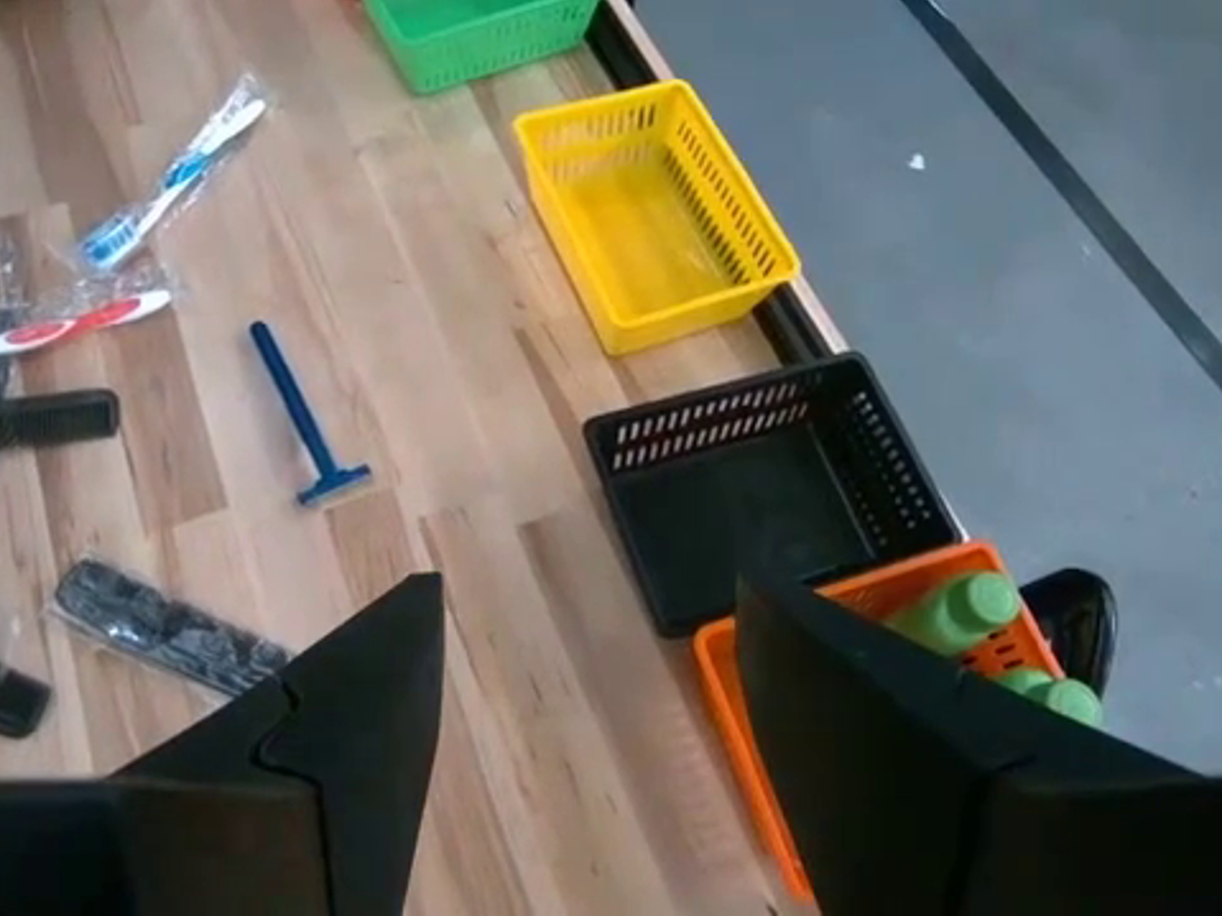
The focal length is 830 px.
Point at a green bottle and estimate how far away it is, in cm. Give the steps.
Pixel: (970, 605)
Endpoints: (938, 586), (973, 643)
Apparent size = √((973 - 938)² + (643 - 586)²) = 67 px
Physical size ≈ 2.6 cm
Depth = focal length × physical size / apparent size = 830 × 2.6 / 67 = 32.2 cm
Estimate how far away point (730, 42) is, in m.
1.806
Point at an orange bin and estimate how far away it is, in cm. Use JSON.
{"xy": [878, 593], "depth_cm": 37.9}
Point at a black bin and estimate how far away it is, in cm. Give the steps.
Pixel: (766, 460)
Endpoints: (621, 533), (905, 434)
Apparent size = √((905 - 621)² + (533 - 434)²) = 301 px
Physical size ≈ 15.0 cm
Depth = focal length × physical size / apparent size = 830 × 15.0 / 301 = 41.4 cm
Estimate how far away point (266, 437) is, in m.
0.446
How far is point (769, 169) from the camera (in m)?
1.664
